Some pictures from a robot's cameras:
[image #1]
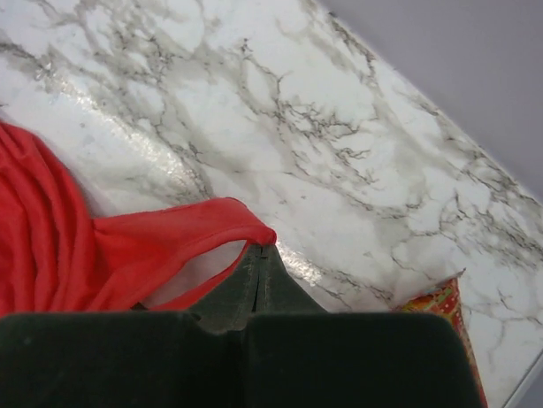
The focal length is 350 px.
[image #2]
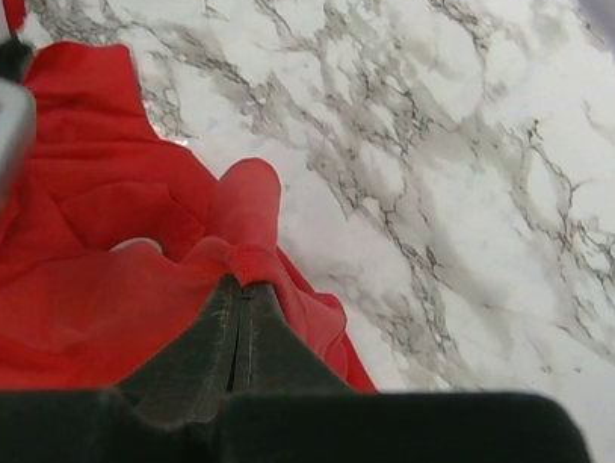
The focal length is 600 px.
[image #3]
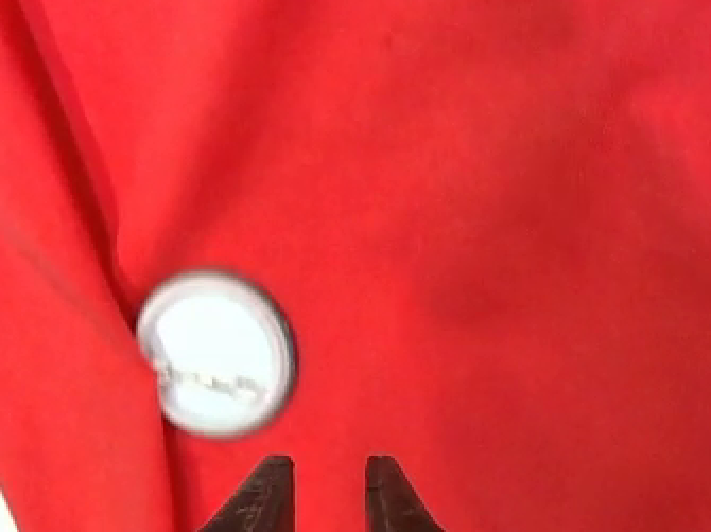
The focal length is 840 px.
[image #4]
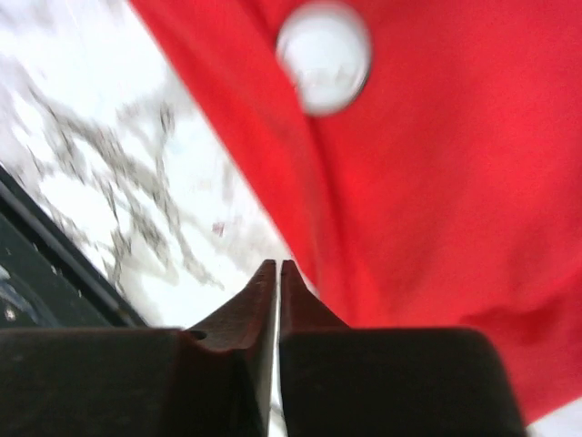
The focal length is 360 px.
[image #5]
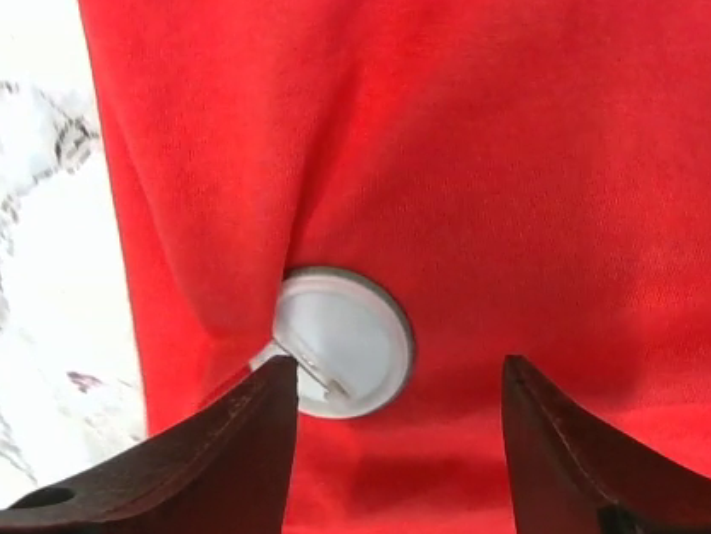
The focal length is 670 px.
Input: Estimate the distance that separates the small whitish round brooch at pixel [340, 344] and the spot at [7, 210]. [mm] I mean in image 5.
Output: 89
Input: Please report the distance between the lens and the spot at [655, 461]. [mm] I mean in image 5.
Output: 84
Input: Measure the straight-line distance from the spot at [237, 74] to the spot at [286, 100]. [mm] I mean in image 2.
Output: 39
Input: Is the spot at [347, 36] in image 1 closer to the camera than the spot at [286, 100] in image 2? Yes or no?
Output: yes
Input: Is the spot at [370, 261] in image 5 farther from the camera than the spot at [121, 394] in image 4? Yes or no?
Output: yes
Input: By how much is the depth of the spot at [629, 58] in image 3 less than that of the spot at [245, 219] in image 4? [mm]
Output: 49
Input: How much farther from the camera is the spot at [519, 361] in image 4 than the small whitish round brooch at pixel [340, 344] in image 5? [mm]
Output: 30
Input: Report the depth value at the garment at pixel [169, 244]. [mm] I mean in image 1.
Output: 289
